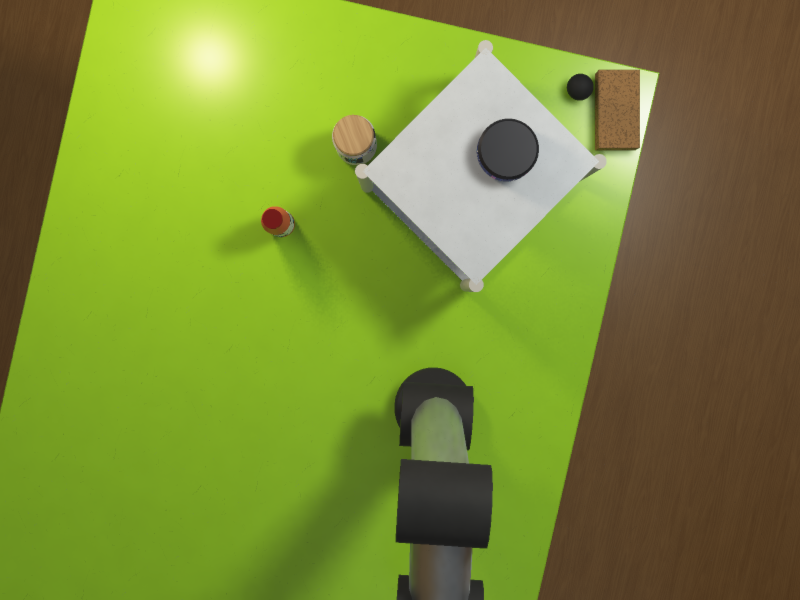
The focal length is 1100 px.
- Under 70 centimetres from the camera, the can at pixel (x=507, y=149)?
a) Yes
b) No
- b
- Estimate the real-world distance between the can at pixel (x=507, y=149) and the jar at pixel (x=354, y=139).
a) 27 centimetres
b) 11 centimetres
c) 17 centimetres
d) 41 centimetres
- a
- The point at (x=382, y=450) and the box at pixel (x=617, y=110): distance?
a) 494 centimetres
b) 130 centimetres
c) 253 centimetres
d) 67 centimetres
- d
- Compared with the point at (x=653, y=368), is the box at pixel (x=617, y=110) farther from the camera?
a) No
b) Yes
- a
- From where the camera sits, does the point at (x=479, y=501) lie nearer than the jar at pixel (x=354, y=139)?
a) Yes
b) No
- a
- Where along the depth axis is the bottle at pixel (x=277, y=221), counting from the camera?
a) 557 centimetres
b) 304 centimetres
c) 1022 centimetres
d) 166 centimetres
- d
